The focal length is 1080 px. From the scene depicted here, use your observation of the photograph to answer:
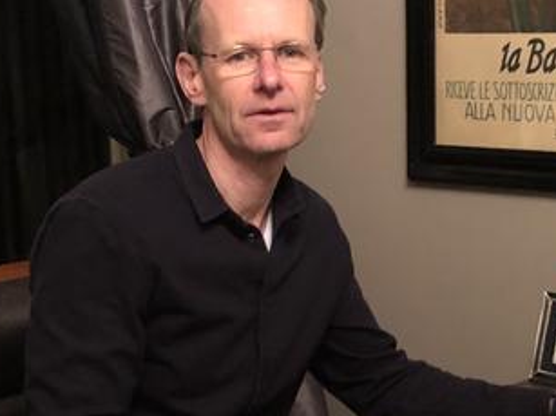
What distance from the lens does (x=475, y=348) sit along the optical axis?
210cm

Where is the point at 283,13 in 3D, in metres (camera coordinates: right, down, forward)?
(0.01, -0.25, 1.41)

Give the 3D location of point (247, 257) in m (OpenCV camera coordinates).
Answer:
(-0.04, 0.07, 1.44)

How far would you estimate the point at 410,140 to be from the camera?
7.00 feet

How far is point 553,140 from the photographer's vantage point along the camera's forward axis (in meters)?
1.89

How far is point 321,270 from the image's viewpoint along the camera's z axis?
155cm

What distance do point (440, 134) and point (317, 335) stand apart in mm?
672

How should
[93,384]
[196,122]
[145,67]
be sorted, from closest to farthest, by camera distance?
[93,384] < [196,122] < [145,67]

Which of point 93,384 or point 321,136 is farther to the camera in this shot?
point 321,136

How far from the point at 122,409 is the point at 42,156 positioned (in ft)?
4.24

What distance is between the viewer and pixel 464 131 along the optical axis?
2.03m

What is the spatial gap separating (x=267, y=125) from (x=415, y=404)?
0.46 meters

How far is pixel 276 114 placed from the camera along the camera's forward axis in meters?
1.41

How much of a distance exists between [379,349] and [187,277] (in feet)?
1.18

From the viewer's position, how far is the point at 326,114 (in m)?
2.32

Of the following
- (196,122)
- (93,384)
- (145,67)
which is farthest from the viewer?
(145,67)

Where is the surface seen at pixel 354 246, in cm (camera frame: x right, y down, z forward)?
(17, 8, 234)

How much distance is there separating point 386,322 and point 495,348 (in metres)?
0.29

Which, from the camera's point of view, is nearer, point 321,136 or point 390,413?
point 390,413

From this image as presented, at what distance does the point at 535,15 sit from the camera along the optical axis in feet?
6.20

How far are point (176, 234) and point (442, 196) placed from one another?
2.82 feet

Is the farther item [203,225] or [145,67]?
[145,67]

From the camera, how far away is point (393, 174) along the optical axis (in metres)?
2.21
